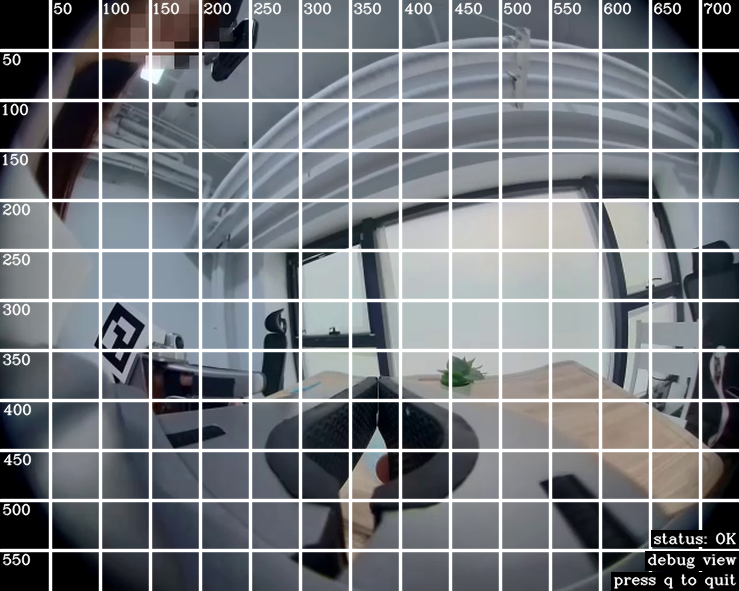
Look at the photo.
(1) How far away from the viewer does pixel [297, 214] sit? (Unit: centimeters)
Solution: 126.0
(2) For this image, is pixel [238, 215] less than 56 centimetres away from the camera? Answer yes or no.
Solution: No.
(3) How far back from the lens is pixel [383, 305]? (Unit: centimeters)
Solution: 121.7
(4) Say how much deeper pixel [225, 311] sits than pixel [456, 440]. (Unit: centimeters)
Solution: 149.7
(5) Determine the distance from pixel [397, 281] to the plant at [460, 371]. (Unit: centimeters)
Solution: 83.6
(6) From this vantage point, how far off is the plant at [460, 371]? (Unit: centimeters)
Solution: 49.4
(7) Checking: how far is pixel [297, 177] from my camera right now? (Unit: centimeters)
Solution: 92.5
